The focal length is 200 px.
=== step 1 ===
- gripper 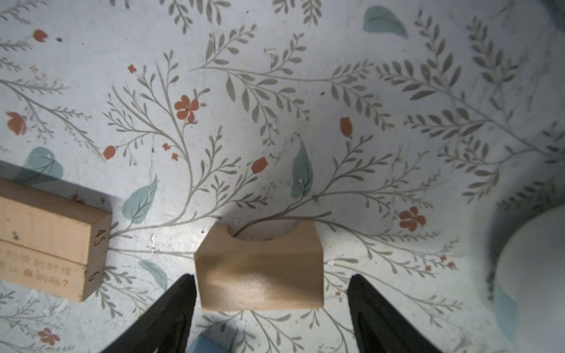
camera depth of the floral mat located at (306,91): 10.3 cm
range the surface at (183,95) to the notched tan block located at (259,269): 9.1 cm
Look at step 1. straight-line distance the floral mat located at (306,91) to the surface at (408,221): 9.1 cm
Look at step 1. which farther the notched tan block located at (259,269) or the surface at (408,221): The surface at (408,221)
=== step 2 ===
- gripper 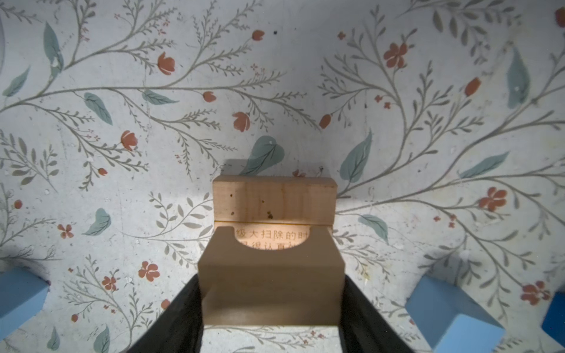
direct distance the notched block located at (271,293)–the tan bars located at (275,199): 5.1 cm
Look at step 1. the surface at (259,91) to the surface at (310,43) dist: 3.4 cm
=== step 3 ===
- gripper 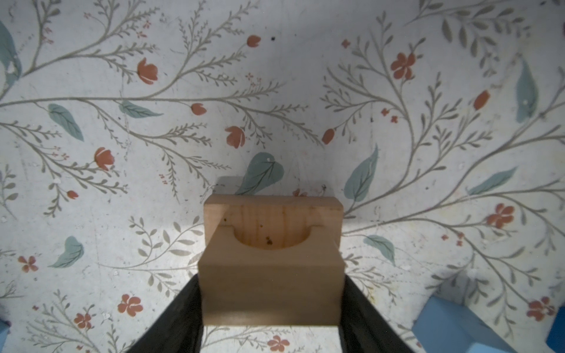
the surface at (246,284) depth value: 7.9 cm
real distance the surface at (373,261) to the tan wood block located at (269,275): 8.4 cm
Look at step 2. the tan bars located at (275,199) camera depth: 12.0 cm
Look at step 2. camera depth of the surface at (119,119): 13.1 cm
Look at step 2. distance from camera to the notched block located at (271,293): 7.9 cm
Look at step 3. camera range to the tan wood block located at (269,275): 7.8 cm
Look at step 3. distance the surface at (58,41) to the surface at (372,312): 18.7 cm
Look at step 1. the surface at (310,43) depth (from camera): 9.8 cm
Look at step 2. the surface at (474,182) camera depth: 12.5 cm
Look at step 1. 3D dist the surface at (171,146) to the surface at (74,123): 5.4 cm
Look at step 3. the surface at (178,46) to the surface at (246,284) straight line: 11.3 cm
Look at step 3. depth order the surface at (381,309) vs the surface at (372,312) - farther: The surface at (381,309)
